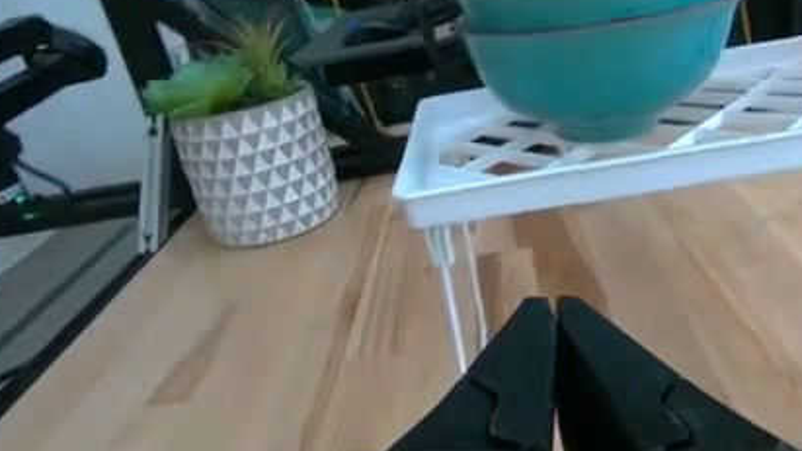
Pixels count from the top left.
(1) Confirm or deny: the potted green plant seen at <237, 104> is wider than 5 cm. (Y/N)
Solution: Y
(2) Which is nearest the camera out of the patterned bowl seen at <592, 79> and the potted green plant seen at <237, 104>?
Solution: the patterned bowl
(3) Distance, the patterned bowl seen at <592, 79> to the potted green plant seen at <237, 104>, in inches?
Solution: 17.1 in
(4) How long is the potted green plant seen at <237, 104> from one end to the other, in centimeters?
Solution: 18.4 cm
